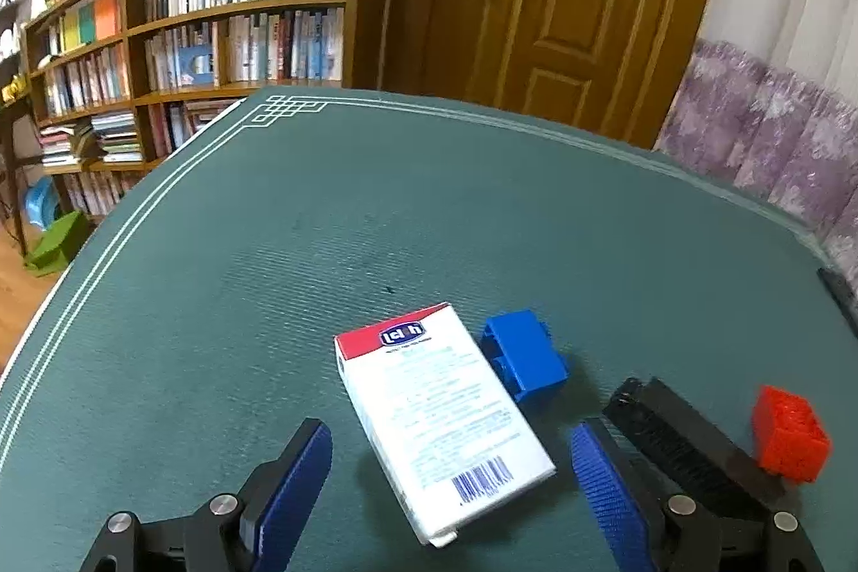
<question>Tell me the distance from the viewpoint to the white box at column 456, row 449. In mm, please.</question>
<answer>Its depth is about 116 mm.</answer>
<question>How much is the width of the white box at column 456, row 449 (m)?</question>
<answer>I'd put it at 0.047 m.</answer>
